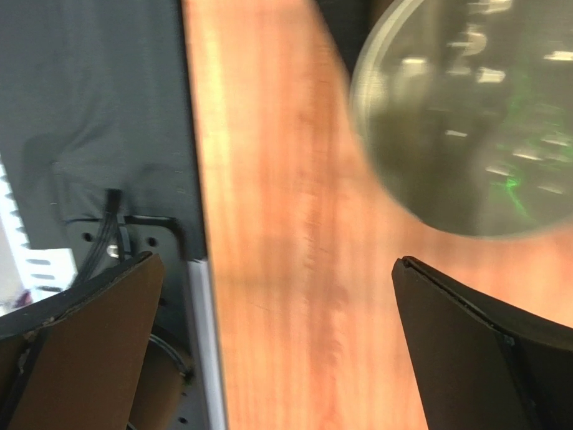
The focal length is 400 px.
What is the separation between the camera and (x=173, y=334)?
0.246 m

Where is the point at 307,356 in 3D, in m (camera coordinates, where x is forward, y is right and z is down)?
(0.250, 0.013, 0.088)

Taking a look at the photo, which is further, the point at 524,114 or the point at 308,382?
the point at 308,382

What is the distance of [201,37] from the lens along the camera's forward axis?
7.32 inches

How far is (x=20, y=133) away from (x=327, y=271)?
18.5cm

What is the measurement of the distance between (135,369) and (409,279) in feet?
0.301

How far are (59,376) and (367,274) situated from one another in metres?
0.166

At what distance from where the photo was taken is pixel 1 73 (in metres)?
0.204

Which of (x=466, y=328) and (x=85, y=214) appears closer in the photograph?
(x=466, y=328)

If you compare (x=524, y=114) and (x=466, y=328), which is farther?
(x=524, y=114)

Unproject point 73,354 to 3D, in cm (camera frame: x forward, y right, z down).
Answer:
(8.6, -4.7, 3.1)

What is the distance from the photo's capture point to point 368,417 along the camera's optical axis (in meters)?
0.261

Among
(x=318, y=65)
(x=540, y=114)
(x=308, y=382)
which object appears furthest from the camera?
(x=308, y=382)

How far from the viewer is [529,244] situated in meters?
0.198

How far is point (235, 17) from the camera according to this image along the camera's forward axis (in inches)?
7.09

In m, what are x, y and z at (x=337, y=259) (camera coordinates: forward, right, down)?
(0.219, 0.028, 0.024)

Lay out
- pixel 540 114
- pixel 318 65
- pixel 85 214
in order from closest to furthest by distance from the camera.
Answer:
pixel 540 114, pixel 318 65, pixel 85 214

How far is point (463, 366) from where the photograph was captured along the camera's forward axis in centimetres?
9.3

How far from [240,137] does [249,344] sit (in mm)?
132

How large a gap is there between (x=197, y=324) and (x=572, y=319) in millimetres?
208

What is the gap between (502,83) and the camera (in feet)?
0.370

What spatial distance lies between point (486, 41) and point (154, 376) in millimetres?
217

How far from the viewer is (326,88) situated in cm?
18.5
